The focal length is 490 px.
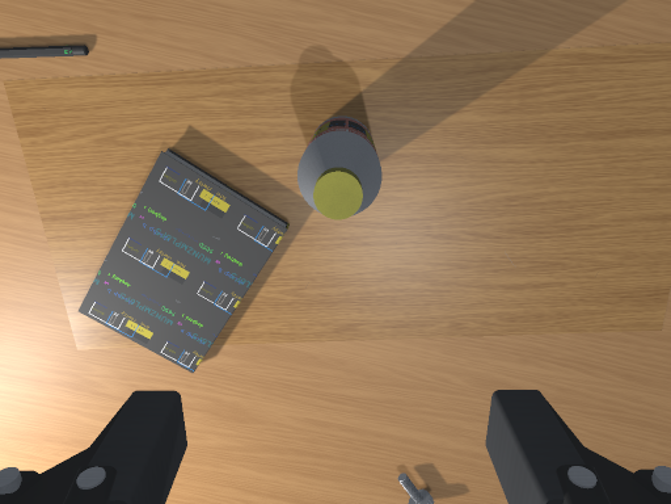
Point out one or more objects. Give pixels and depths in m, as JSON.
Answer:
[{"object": "bottle", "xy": [342, 156], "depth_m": 0.320}, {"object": "book", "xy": [181, 261], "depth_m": 0.488}, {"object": "bolt", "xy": [414, 492], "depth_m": 0.586}, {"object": "pencil", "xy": [43, 51], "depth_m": 0.431}]

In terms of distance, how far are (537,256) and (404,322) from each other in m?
0.151

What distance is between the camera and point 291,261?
50.4cm

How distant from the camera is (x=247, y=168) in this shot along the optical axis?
47.1 centimetres

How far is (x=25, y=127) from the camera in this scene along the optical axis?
46.3cm

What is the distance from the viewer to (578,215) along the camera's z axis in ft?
1.573

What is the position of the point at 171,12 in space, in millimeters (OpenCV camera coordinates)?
(-142, -206, 425)

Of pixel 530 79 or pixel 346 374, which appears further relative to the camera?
pixel 346 374

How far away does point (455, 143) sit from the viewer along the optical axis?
0.458m

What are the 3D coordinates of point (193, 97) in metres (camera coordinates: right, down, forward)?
(-0.129, -0.140, 0.449)

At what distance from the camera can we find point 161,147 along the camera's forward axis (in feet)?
1.530

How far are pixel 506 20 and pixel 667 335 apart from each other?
0.367 metres

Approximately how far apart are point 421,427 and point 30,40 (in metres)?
0.554

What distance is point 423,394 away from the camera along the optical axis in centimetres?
55.8

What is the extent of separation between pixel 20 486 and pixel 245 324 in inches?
17.68

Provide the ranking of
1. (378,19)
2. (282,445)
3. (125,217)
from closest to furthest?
(378,19) → (125,217) → (282,445)

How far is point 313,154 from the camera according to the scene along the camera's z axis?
13.09 inches

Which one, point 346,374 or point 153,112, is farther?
point 346,374
